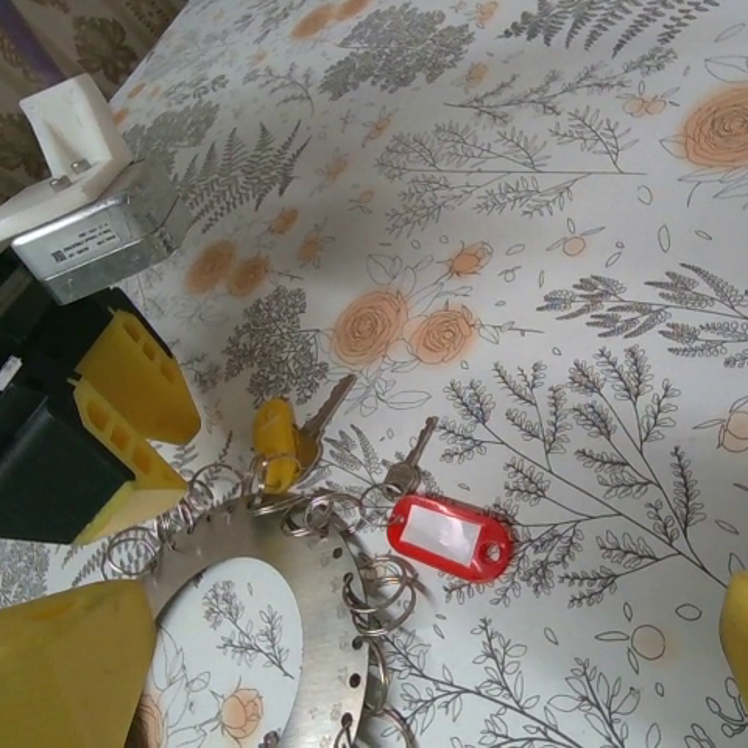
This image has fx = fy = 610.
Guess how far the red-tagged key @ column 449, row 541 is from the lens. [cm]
20.9 cm
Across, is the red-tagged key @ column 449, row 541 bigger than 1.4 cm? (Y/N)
Y
